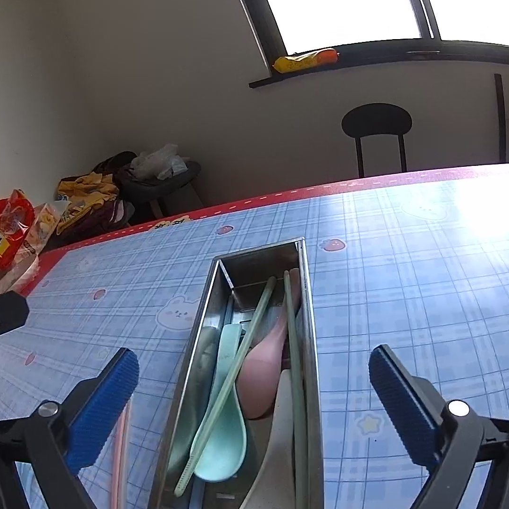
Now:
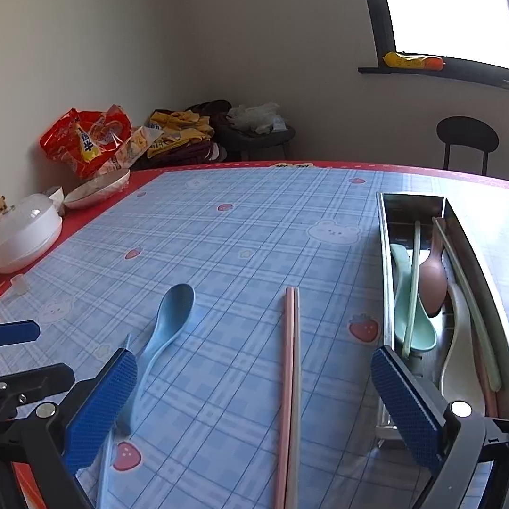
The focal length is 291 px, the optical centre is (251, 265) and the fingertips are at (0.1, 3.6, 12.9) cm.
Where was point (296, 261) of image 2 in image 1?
[139, 359]
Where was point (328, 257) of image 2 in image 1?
[167, 349]
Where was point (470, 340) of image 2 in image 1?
[289, 457]
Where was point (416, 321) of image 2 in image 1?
[218, 437]
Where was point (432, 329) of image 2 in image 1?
[240, 444]
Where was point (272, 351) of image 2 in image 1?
[108, 462]
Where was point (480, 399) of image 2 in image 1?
out of view
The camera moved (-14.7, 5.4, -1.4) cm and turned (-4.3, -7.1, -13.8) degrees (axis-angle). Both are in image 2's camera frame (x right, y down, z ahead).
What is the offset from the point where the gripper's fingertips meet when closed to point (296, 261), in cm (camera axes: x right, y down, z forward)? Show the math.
In image 1: (139, 359)
Lens distortion: too large to triangulate
Estimated depth ≈ 30.9 cm
Right of the camera = (x - centre x) · depth / focal length = (296 - 251) · 30.9 / 291 = 4.8 cm
Down from the camera = (y - centre y) · depth / focal length = (261 - 265) · 30.9 / 291 = -0.4 cm
From the fingertips = (right, down, depth) - fingertips = (4.8, -0.4, 30.9) - (0.1, 3.6, 12.9) = (4.7, -4.0, 18.0) cm
Between the fingers? no
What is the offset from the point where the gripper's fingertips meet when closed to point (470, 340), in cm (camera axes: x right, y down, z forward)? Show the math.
In image 1: (289, 457)
Lens distortion: too large to triangulate
Estimated depth ≈ 16.3 cm
Right of the camera ≈ 16.0 cm
Down from the camera ≈ 5.4 cm
From the fingertips = (right, down, depth) - fingertips = (16.0, 5.4, 16.3) - (0.1, 3.6, 12.9) = (15.9, 1.8, 3.4) cm
Between the fingers? no
